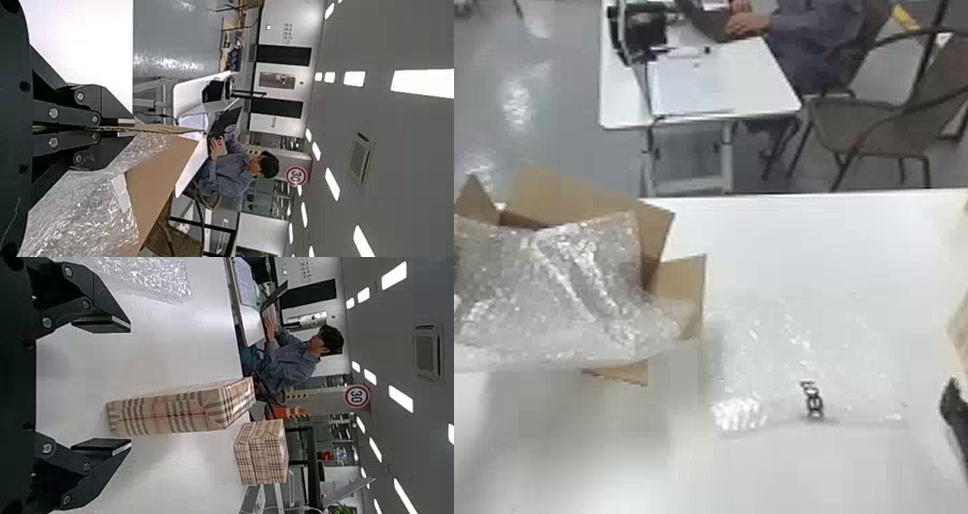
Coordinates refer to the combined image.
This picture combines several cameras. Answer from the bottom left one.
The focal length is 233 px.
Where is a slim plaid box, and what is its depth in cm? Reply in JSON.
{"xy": [177, 411], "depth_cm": 17.1}
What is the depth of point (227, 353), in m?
0.51
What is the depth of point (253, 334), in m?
1.27
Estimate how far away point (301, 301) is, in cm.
723.2
